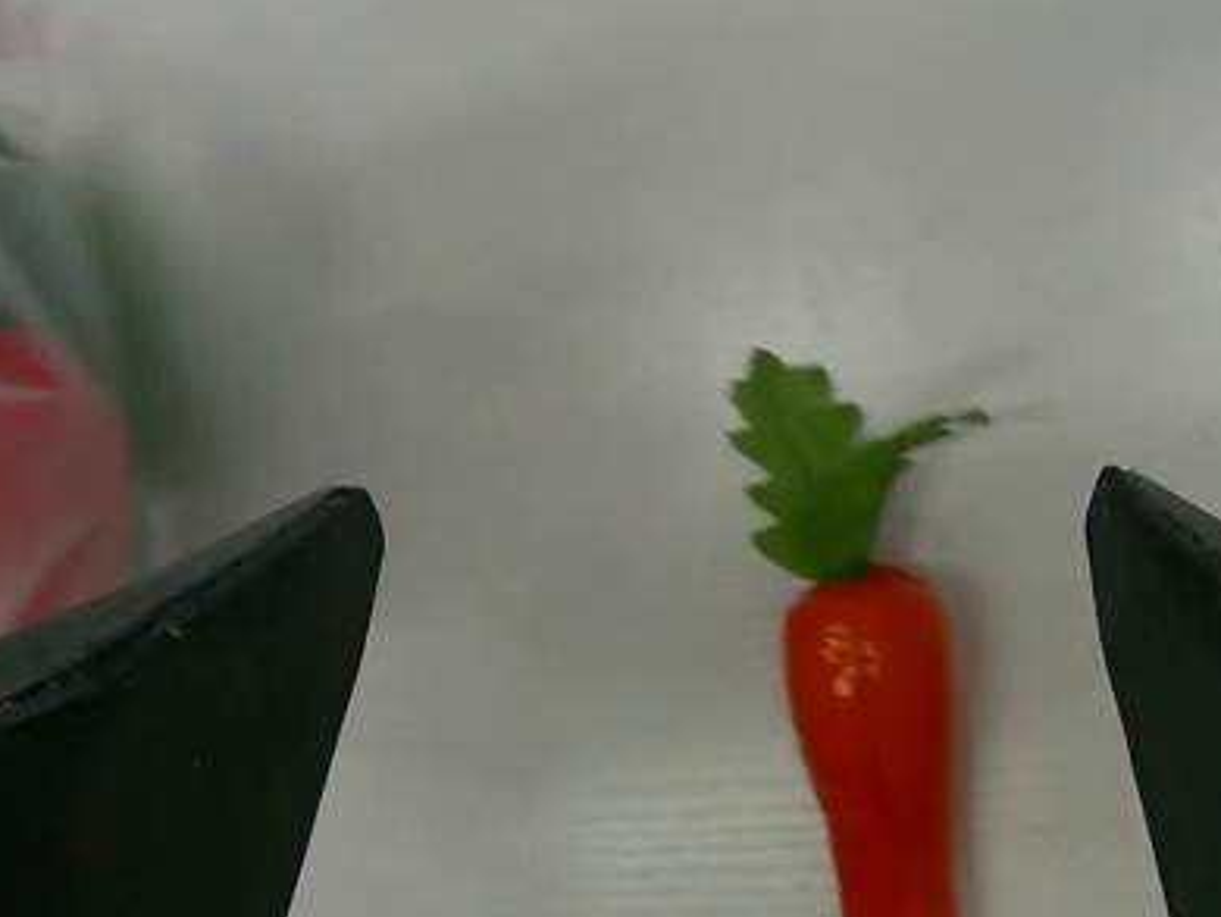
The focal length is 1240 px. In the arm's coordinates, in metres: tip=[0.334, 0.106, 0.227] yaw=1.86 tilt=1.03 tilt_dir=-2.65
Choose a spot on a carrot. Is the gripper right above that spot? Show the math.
Carrot: pixel (868, 655)
Spot straight below the gripper: (986, 502)
Error right in the picture ≈ -0.024 m
Error up in the picture ≈ -0.037 m
Picture right, in the arm's axes = (cos(yaw), sin(yaw)) = (cos(1.86), sin(1.86)) = (-0.285, 0.958)
Picture up, in the arm's axes = (-sin(yaw), cos(yaw)) = (-0.958, -0.285)
Move = error right × picture right + error up × picture up = -0.024 × (-0.285, 0.958) + (-0.037) × (-0.958, -0.285) = (0.042, -0.012) m
Goal = tip + move = (0.334, 0.106) + (0.042, -0.012) = (0.376, 0.094) m
Length of the move = √(0.042² + (-0.012)²) = 0.044 m
Lined up (within 0.02 m)? 0.044 ≥ 0.02, so no
